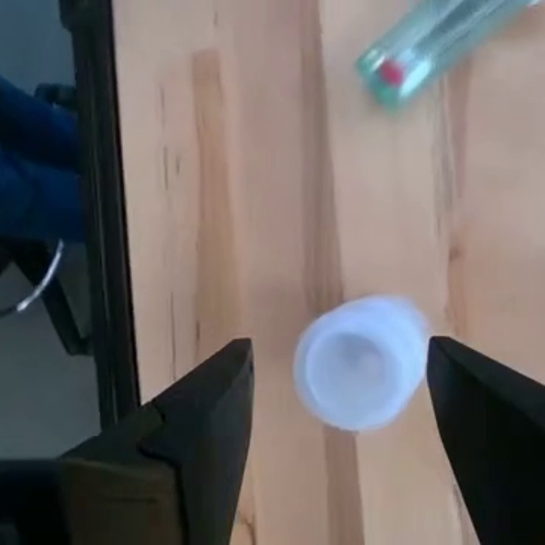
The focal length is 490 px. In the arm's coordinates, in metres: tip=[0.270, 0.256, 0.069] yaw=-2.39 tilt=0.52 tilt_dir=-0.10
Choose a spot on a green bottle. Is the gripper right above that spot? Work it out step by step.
Green bottle: at (436, 43)
Spot straight below the gripper: (362, 349)
Offset right in the image ~ 0.014 m
Offset up in the image ~ 0.098 m
Image right, in the arm's axes = (cos(yaw), sin(yaw)) = (cos(-2.39), sin(-2.39)) = (-0.731, -0.683)
Image up, in the arm's axes = (-sin(yaw), cos(yaw)) = (0.683, -0.731)
Move = offset right * image right + offset up * image up = 0.014 * (-0.731, -0.683) + 0.098 * (0.683, -0.731) = (0.057, -0.081) m
New position = tip + move = (0.270, 0.256) + (0.057, -0.081) = (0.327, 0.175) m
Length of the move = sqrt(0.057**2 + (-0.081)**2) = 0.099 m
Lined up (within 0.02 m)? 0.099 >= 0.02, so no
